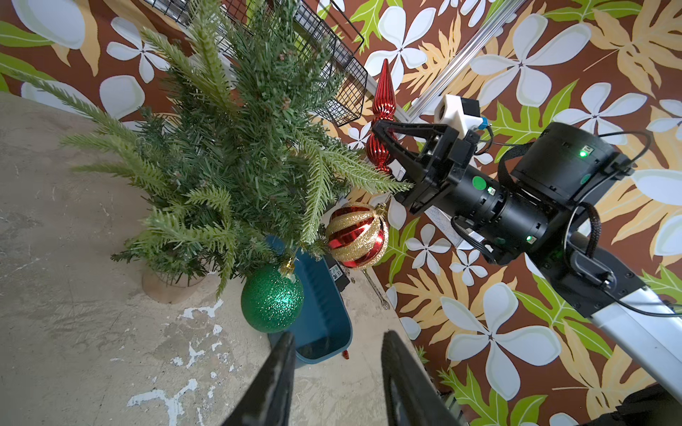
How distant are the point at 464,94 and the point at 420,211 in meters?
0.67

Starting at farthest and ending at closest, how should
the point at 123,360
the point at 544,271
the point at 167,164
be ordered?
the point at 123,360, the point at 544,271, the point at 167,164

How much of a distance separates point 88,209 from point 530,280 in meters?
0.91

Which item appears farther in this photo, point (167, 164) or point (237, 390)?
point (237, 390)

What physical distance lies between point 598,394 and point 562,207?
22.20 inches

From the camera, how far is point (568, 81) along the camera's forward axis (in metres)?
0.60

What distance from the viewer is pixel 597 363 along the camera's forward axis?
1.662 feet

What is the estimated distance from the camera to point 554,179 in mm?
219

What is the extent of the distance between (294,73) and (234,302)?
376 mm

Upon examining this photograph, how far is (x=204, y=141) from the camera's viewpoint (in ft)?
0.85

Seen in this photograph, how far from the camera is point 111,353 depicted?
0.929 ft

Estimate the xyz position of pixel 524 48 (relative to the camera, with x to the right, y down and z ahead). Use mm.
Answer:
(528, -434, 676)

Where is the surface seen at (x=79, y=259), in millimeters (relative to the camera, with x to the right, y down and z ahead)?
(-348, 61, 317)

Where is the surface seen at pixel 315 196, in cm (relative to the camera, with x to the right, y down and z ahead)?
(-2.1, -1.2, 20.3)

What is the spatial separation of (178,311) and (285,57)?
1.199 ft

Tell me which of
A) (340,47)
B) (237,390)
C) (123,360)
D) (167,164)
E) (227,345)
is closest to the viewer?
(167,164)

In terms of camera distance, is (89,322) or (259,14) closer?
(259,14)

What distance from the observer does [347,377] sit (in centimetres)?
48.4

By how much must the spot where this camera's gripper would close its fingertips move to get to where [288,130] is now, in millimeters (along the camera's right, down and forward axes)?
(-42, -112, 101)

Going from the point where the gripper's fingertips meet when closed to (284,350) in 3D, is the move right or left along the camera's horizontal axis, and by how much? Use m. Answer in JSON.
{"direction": "left", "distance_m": 0.019}

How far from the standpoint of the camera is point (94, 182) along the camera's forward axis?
1.276 ft

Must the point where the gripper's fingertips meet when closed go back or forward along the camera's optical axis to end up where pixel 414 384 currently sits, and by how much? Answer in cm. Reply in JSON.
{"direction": "back", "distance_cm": 2.8}

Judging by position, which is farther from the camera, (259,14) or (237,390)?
(237,390)

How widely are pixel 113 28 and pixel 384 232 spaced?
1.796 ft

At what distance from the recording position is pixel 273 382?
6.7cm

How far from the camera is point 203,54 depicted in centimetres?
15.8

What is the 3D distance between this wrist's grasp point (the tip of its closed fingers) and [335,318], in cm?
45.2
